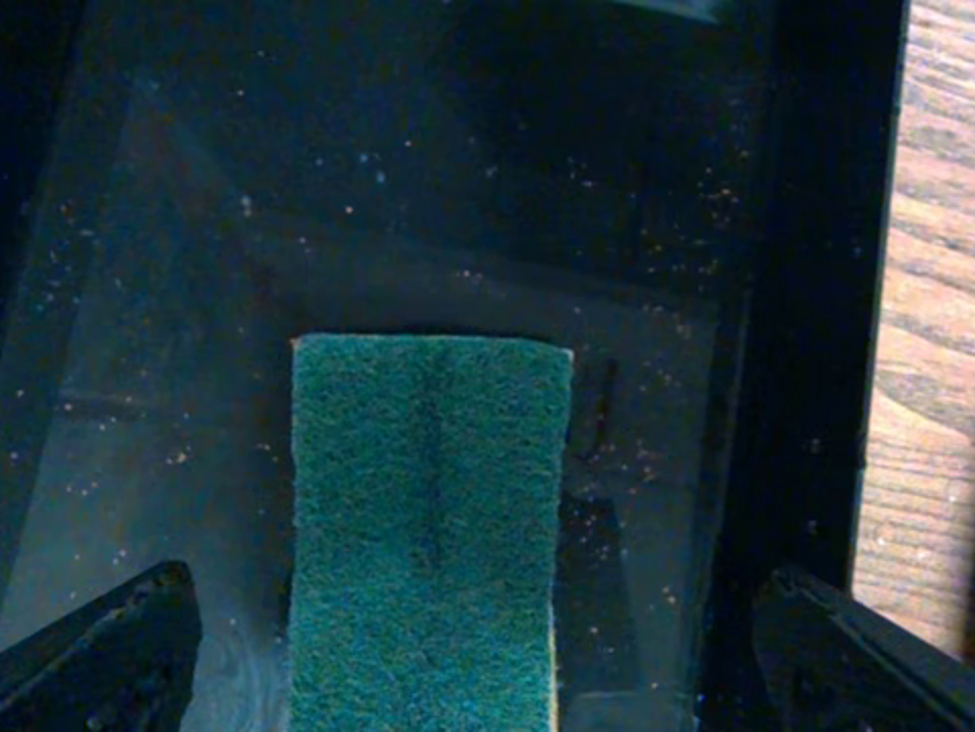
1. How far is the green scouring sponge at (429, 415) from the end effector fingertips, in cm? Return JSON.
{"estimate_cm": 5.0}
